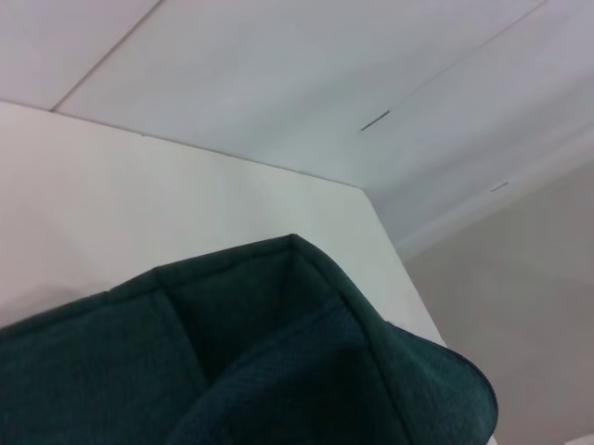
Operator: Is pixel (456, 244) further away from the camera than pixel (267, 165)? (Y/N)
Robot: Y
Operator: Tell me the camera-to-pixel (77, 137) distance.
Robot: ~0.452 m
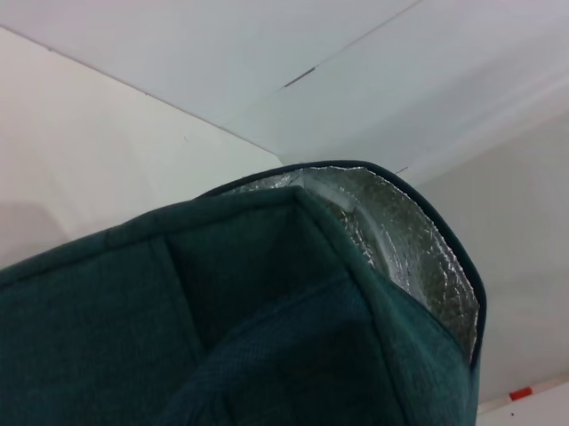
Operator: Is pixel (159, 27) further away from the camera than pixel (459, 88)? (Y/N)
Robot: N
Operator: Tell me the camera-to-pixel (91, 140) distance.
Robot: ~0.434 m
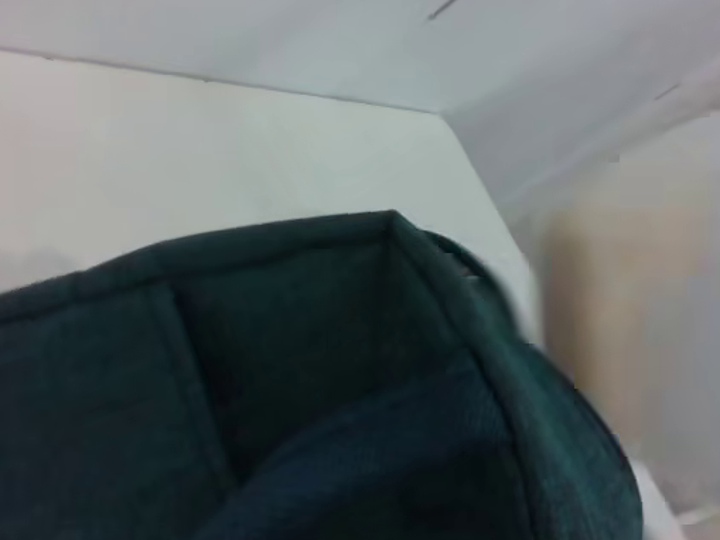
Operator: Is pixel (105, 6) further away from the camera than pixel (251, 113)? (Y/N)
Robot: N
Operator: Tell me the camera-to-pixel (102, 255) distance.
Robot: ~0.434 m
